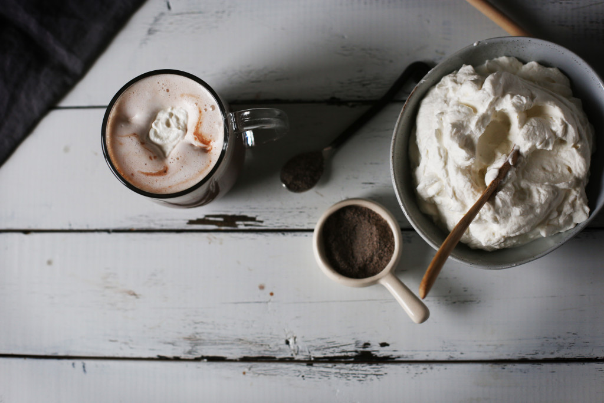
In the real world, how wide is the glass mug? 89 mm.
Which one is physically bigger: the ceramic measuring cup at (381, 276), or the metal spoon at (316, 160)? The metal spoon.
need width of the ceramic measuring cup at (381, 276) 53 mm.
